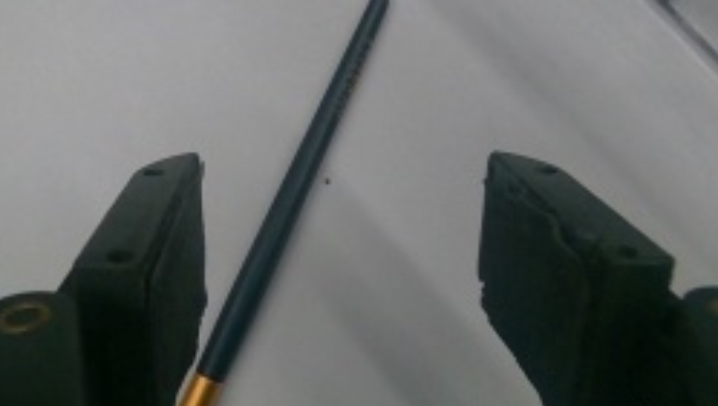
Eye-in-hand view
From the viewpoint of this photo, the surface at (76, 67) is 0.164 metres away.
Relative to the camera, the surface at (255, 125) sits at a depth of 0.162 metres.
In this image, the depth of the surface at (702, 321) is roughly 0.071 metres.
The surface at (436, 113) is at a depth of 0.164 metres.
